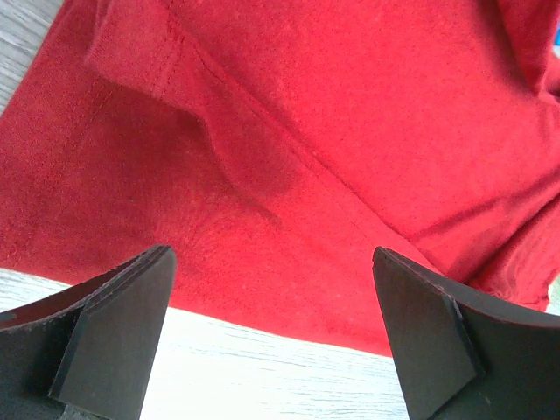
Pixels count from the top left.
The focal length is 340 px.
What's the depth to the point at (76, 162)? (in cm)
14.1
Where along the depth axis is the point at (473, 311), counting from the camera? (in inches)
3.0
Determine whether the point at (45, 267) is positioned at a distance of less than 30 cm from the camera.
yes
